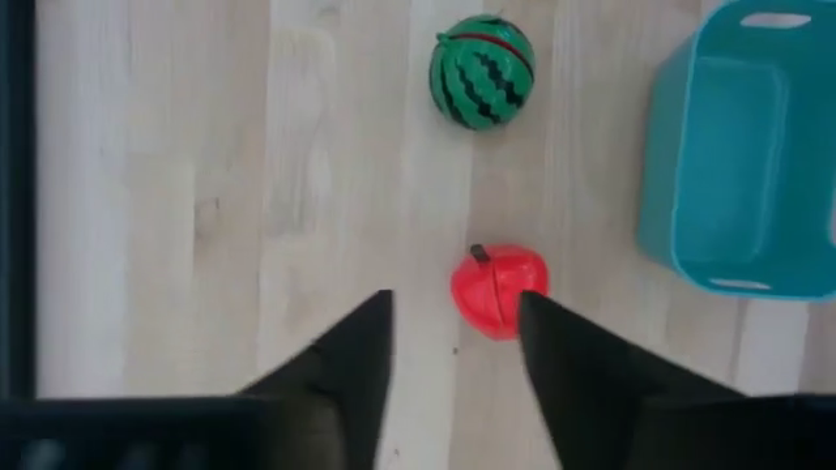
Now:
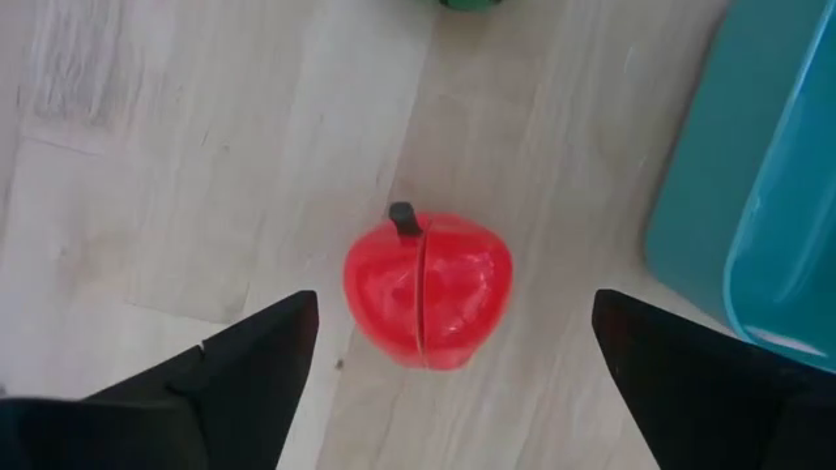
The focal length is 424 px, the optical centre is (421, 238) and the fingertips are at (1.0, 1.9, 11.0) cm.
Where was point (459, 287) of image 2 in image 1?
[517, 286]
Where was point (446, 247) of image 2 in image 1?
[506, 264]
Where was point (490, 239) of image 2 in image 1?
[530, 255]
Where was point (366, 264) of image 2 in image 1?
[462, 281]
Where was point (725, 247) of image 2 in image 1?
[668, 237]
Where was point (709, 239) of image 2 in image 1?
[663, 231]
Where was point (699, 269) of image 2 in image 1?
[661, 249]
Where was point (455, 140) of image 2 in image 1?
[500, 198]
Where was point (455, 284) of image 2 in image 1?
[515, 284]
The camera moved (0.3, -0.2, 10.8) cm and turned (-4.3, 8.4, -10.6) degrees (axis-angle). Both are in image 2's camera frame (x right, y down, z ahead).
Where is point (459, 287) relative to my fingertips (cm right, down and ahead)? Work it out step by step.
Match in image 1: (517, 286)
Lens distortion: small, but there's too little parallax to triangulate reliably
Estimated depth ≈ 13.5 cm
Right of the camera = (x - centre x) · depth / focal length = (459 - 421) · 13.5 / 424 = 1.2 cm
Down from the camera = (y - centre y) · depth / focal length = (287 - 238) · 13.5 / 424 = 1.6 cm
Offset = (right, down, depth) - fingertips = (1.2, 1.6, 13.5) - (1.0, 1.9, 11.0) = (0.2, -0.3, 2.5) cm
Would closing now pinch that exact spot? no
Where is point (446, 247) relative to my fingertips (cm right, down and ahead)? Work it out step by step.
Match in image 1: (506, 264)
Lens distortion: small
Without the rotation = (506, 264) rotated by (4.3, -8.4, 10.6) degrees = (440, 241)
Disparity in x = 440 - 446 = -6 px, too small to triangulate
Estimated depth ≈ 13.6 cm
Right of the camera = (x - centre x) · depth / focal length = (446 - 421) · 13.6 / 424 = 0.8 cm
Down from the camera = (y - centre y) · depth / focal length = (247 - 238) · 13.6 / 424 = 0.3 cm
Offset = (right, down, depth) - fingertips = (0.8, 0.3, 13.6) - (1.0, 1.9, 11.0) = (-0.2, -1.6, 2.6) cm
Would closing now pinch that exact spot? no
